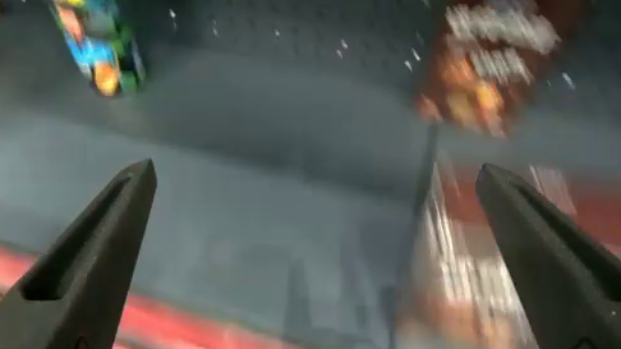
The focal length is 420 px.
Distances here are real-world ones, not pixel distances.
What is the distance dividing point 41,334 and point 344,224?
292 millimetres

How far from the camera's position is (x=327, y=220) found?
0.350 m

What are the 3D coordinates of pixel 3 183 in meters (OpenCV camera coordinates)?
(-0.277, 0.008, 0.363)

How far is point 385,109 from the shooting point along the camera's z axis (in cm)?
42.3

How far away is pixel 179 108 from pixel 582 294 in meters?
0.396

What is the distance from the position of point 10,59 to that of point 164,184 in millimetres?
263

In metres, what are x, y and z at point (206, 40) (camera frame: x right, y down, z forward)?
(-0.115, -0.148, 0.463)

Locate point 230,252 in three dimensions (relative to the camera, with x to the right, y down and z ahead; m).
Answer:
(-0.064, 0.062, 0.331)

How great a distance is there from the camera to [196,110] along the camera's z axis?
41.8 centimetres

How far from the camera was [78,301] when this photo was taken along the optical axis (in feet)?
0.243

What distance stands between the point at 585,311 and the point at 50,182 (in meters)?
0.404

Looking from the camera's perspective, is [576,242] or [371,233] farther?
[371,233]

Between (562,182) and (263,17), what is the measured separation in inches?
12.44

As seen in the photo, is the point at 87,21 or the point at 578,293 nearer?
the point at 578,293

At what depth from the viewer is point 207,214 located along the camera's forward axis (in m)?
0.351

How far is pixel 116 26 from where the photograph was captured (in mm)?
380

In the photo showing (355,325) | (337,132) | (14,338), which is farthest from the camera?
(337,132)

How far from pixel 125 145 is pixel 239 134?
0.355 ft

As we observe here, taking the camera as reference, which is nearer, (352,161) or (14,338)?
(14,338)

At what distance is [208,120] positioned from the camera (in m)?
0.411

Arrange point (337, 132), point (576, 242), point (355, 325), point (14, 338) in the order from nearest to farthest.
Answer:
point (14, 338) → point (576, 242) → point (355, 325) → point (337, 132)

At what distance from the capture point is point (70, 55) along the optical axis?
1.497 ft

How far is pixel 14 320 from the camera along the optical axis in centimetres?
6.8
